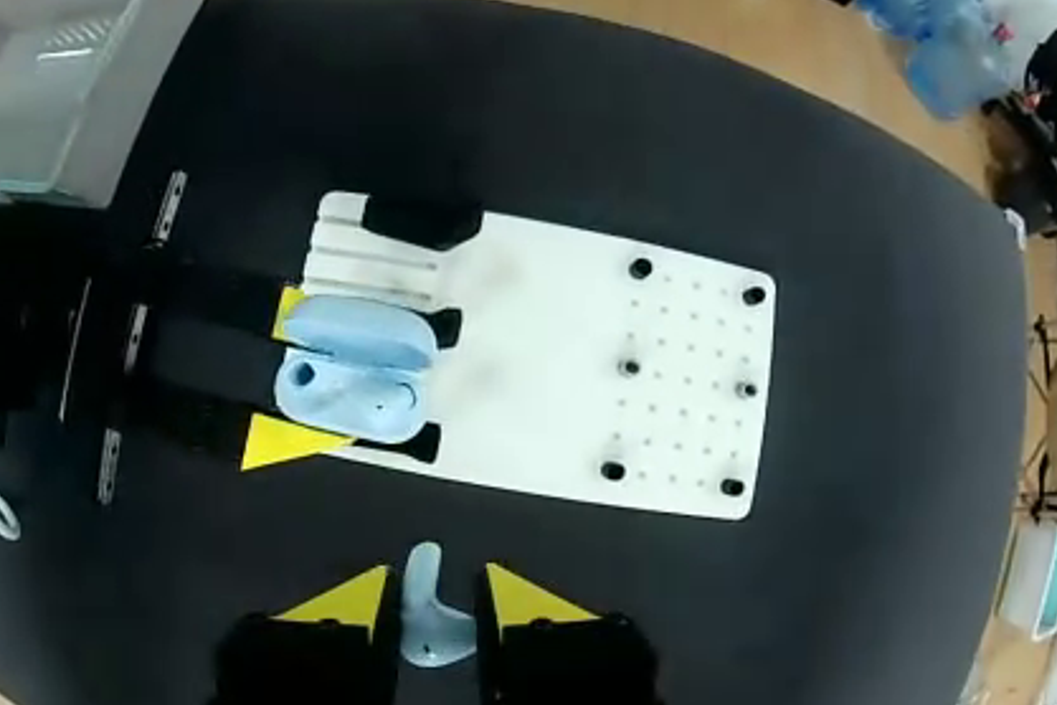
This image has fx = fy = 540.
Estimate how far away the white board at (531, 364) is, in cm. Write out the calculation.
Actual size ≈ 15.5 cm
Opposite edges: (511, 488), (555, 228)
Apparent size = √((555 − 511)² + (488 − 228)²) = 264 px
Depth = focal length × actual size ÷ apparent size = 540 × 15.5 ÷ 264 = 31.7 cm
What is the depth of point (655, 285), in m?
0.306
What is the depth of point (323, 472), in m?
0.308
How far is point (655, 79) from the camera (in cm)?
32.3
